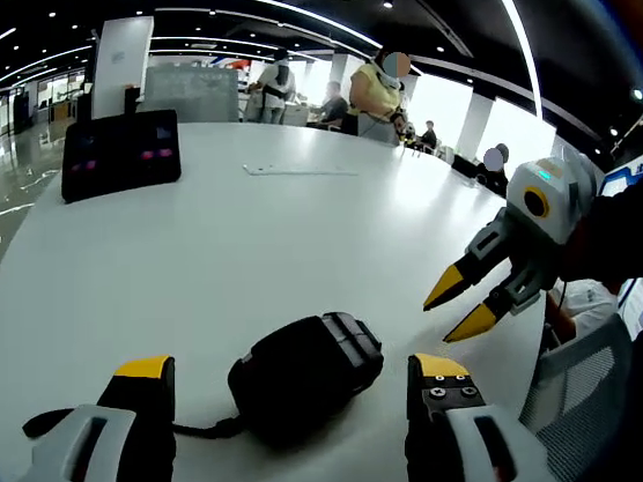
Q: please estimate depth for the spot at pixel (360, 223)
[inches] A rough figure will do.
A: Roughly 16 in.
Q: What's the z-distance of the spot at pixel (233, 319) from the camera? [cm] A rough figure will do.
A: Maybe 20 cm.
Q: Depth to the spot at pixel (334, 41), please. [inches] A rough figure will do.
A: It's 175 in away.
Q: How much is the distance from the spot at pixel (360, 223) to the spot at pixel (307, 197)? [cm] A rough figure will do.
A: ~11 cm
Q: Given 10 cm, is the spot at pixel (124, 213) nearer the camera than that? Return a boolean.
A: False
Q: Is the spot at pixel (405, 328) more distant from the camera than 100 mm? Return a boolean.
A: True
